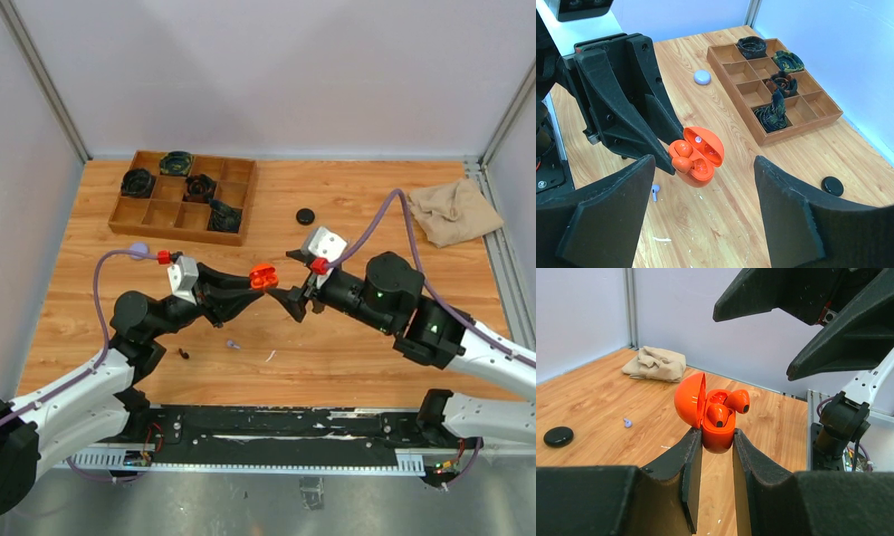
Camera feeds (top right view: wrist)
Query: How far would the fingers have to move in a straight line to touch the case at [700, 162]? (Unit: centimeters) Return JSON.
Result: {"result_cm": 4.1}
